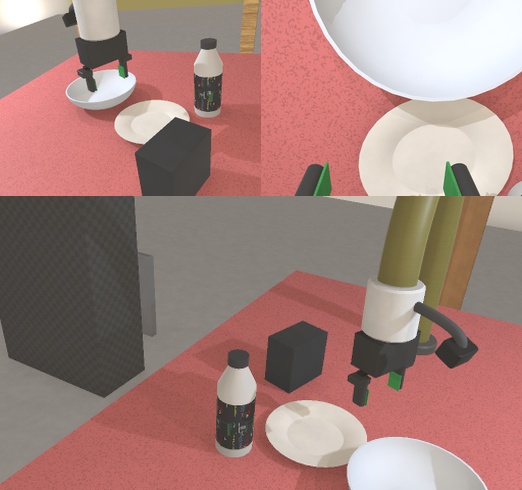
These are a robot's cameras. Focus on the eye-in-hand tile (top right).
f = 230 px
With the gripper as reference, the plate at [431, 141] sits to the right.
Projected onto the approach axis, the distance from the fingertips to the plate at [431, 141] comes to 96 millimetres.
